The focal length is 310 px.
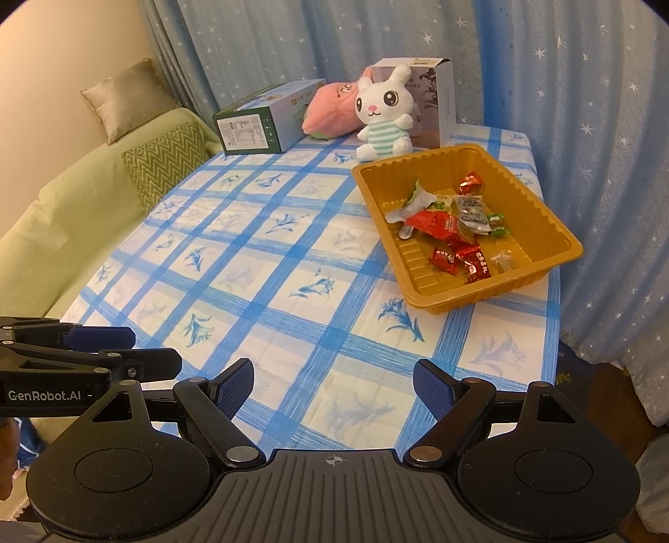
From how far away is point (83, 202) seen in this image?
3.528ft

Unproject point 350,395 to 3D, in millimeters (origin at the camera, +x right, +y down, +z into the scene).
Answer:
(17, 104, 295)

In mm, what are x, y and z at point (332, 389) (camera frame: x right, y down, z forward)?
(-1, 100, 302)

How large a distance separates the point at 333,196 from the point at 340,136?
0.279m

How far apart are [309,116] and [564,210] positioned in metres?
0.690

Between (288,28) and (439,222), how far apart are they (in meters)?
0.891

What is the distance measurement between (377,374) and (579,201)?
2.340ft

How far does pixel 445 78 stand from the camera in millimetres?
503

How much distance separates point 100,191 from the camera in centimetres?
112.2

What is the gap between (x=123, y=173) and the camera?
1.169 metres

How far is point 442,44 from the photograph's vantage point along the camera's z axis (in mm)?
526

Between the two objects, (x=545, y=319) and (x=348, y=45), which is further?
(x=348, y=45)

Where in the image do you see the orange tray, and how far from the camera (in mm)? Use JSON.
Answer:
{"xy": [540, 216], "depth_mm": 316}

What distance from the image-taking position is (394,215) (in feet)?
1.347

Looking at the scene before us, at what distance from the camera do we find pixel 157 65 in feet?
4.073

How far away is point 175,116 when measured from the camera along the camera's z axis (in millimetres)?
1288

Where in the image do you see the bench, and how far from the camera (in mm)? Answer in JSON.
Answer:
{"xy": [259, 271], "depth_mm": 441}

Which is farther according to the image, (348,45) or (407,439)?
(348,45)

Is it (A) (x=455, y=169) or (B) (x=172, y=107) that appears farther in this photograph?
(B) (x=172, y=107)
